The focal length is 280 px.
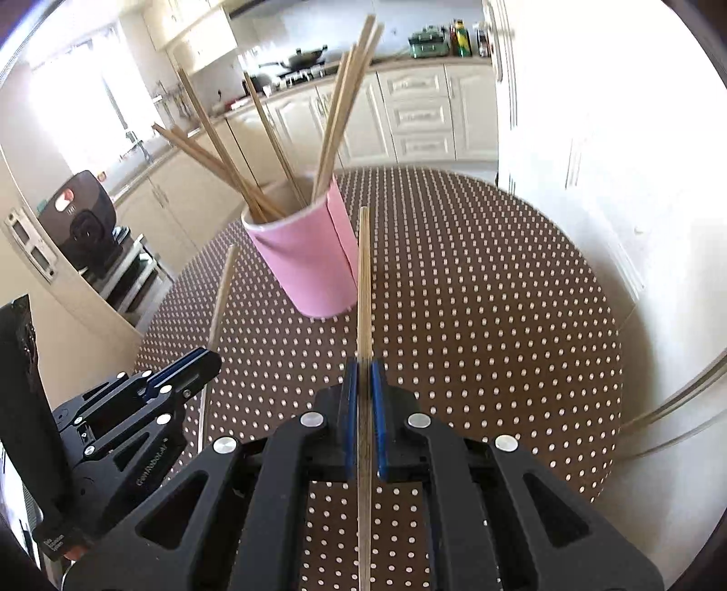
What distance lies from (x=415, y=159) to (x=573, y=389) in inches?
74.87

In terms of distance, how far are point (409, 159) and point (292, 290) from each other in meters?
1.827

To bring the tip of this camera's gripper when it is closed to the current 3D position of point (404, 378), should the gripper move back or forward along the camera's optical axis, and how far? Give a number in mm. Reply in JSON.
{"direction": "forward", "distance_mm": 95}

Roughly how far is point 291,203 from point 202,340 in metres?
0.201

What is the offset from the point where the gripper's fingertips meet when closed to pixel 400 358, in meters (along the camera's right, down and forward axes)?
(0.028, 0.012, 0.107)

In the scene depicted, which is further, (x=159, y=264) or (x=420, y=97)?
(x=420, y=97)

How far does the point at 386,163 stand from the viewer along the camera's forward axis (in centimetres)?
183.6

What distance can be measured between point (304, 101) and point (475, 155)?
1208mm

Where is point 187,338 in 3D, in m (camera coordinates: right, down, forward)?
(-0.232, 0.048, 0.314)

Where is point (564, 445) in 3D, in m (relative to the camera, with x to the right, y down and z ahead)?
(0.151, 0.109, 0.155)

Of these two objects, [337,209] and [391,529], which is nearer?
[391,529]

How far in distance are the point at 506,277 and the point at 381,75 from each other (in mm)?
1721

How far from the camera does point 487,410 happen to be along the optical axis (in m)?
0.192

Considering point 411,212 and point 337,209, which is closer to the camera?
point 337,209

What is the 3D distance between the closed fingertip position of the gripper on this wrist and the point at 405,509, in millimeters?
123

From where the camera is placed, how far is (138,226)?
118.9 cm

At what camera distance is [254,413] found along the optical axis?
0.234 m

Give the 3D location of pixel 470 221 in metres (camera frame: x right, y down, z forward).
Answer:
(0.126, -0.096, 0.314)

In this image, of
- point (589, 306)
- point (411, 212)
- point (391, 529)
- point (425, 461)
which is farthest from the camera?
point (411, 212)

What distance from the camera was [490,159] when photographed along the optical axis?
157.2 centimetres

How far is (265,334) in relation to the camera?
11.34 inches

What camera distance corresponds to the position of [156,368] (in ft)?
0.972

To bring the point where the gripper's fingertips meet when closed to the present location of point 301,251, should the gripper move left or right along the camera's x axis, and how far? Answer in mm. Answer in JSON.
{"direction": "left", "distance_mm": 51}

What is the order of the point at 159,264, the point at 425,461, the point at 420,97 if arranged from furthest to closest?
the point at 420,97
the point at 159,264
the point at 425,461

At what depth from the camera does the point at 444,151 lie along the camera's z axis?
5.383ft

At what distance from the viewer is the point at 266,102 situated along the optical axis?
1586 millimetres

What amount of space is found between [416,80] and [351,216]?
155.0 cm
